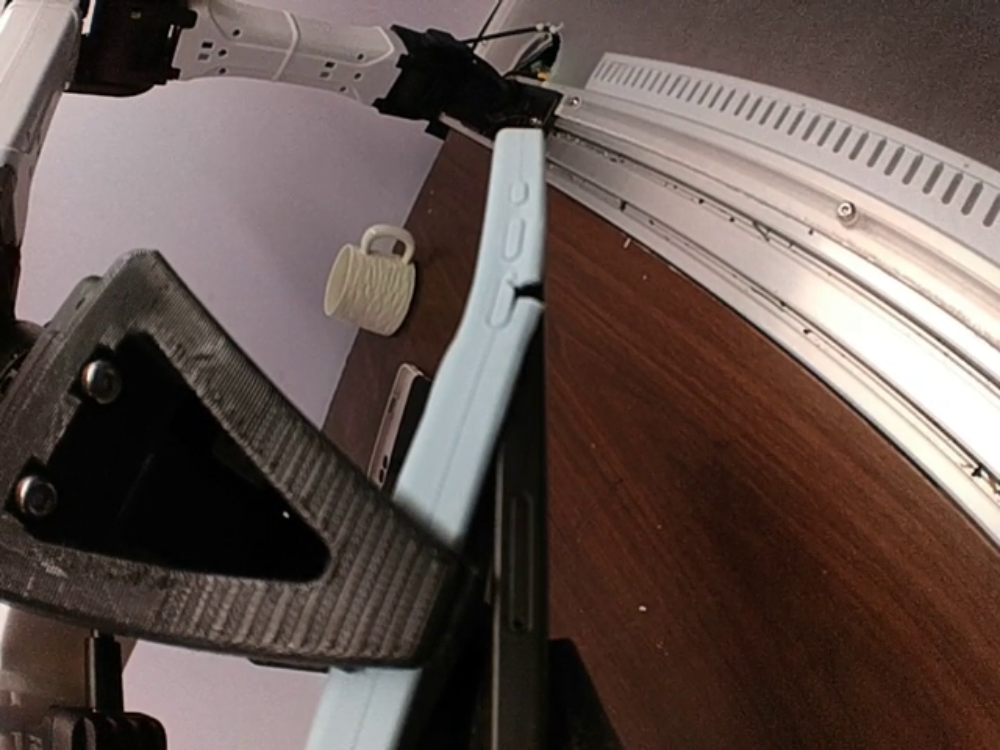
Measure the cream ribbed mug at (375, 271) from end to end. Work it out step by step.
Physical size ≈ 12.2 cm
Endpoints: (358, 325), (391, 226)
Apparent size = √((391 − 358)² + (325 − 226)²) = 104 px
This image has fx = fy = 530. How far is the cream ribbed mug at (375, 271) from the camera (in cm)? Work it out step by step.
Depth = focal length × physical size / apparent size = 530 × 12.2 / 104 = 62.2 cm
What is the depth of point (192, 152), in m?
0.557
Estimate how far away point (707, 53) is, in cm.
29.3
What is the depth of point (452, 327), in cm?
51.2
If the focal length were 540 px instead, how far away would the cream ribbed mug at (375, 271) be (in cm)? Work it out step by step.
Depth = focal length × physical size / apparent size = 540 × 12.2 / 104 = 63.3 cm
